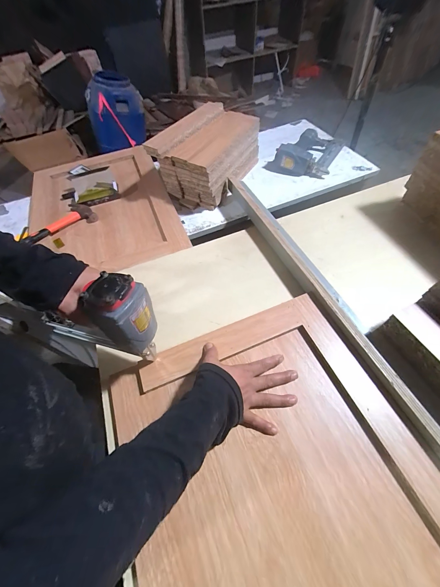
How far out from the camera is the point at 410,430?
1.059 feet

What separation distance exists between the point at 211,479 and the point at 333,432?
0.605 feet

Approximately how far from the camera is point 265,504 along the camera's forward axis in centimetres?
30.2

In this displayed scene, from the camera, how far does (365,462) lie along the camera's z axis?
32.0 cm

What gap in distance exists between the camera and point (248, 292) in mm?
505

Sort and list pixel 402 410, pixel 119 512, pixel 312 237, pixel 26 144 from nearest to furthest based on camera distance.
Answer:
pixel 119 512 < pixel 402 410 < pixel 312 237 < pixel 26 144

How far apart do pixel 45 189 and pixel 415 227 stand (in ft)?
3.66

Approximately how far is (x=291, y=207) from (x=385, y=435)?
1.993 ft

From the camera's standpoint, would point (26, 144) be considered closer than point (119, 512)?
No

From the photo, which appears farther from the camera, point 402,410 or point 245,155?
point 245,155

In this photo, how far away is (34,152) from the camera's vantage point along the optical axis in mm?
1704

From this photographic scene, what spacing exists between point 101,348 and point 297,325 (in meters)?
0.36

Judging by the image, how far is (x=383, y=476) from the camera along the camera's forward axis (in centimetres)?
31.0

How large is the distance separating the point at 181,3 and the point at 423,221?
2476 millimetres

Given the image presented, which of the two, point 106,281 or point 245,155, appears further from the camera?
point 245,155

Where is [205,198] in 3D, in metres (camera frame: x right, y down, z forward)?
(-0.041, -0.269, 0.675)

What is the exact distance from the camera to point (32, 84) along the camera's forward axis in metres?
1.83

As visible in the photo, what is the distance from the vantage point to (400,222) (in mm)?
584

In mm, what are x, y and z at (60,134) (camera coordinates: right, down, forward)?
(-1131, -1125, 1679)

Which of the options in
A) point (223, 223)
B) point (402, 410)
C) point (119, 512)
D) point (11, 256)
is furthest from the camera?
point (223, 223)

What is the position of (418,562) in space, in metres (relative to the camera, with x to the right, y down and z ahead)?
(0.222, 0.300, 0.264)

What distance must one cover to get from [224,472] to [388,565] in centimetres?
20.0

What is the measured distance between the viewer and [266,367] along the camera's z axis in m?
0.38
